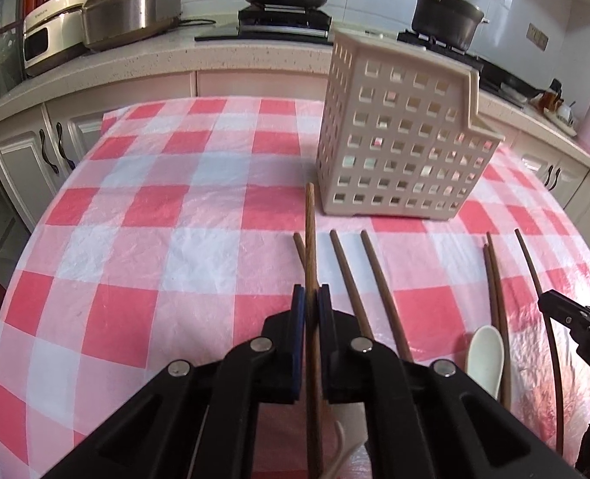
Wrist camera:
farther from camera: the spot at x=406, y=20 than the spot at x=270, y=277?

yes

If you measured from the camera, would the spot at x=196, y=258 or the spot at x=425, y=118 be closer?

the spot at x=425, y=118

Does the gap between the lens and the spot at x=213, y=52 exceed 0.2 m?

yes

From the camera's viewpoint, is the spot at x=417, y=233 closer in than the spot at x=391, y=125?

no

If I drew a straight line from the spot at x=391, y=125 to the spot at x=213, y=52, how long would it be?

0.330 m

